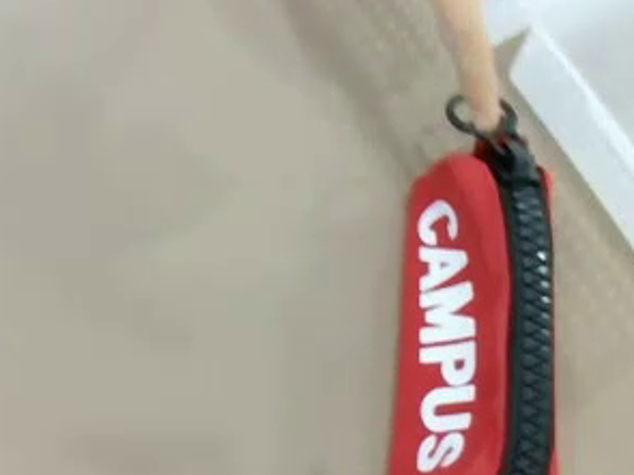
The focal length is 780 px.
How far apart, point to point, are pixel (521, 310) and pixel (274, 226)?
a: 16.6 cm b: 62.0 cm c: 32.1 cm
a: 16.6 cm
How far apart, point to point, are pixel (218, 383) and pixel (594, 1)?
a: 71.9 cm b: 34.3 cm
b: 34.3 cm
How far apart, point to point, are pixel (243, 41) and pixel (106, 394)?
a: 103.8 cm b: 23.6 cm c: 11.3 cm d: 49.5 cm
b: 23.6 cm
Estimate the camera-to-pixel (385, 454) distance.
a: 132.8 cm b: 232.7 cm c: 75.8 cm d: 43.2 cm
d: 43.2 cm
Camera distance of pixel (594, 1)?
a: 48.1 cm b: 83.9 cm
a: 48.1 cm
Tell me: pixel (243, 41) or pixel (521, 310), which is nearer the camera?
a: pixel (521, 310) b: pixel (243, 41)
a: pixel (521, 310)
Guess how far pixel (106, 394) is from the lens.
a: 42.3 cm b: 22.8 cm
a: 42.3 cm
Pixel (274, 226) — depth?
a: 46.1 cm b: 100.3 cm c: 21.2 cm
a: 46.1 cm
